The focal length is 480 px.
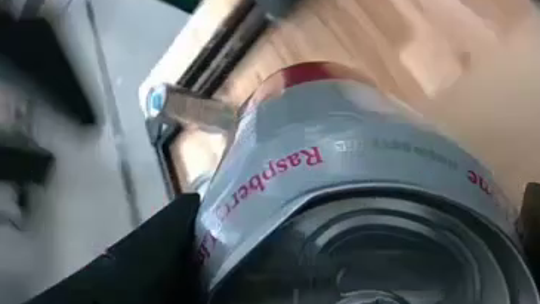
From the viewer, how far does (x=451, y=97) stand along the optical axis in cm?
34.4

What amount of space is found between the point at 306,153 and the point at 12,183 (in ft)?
12.669

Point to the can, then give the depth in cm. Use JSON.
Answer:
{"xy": [364, 254], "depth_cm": 8.0}

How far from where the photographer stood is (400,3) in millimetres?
572

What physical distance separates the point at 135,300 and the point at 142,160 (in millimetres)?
2633

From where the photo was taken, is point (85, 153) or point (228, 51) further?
point (85, 153)

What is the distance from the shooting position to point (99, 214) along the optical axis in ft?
9.242

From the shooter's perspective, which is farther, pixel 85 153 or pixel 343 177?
pixel 85 153

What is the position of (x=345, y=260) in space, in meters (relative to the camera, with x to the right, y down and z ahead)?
(0.012, 0.018, 0.080)

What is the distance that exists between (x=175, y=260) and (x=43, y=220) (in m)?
3.672

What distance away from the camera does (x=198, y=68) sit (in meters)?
0.848

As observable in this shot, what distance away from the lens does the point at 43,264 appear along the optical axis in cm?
319.1

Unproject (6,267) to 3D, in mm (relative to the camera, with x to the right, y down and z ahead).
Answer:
(-1952, 853, 3525)

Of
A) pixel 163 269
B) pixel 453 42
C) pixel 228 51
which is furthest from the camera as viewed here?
pixel 228 51

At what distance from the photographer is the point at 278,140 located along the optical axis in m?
0.090

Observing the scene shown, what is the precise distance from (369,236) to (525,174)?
0.262m

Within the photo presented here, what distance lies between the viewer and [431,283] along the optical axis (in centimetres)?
8.2

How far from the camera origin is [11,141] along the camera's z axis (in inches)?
132.01
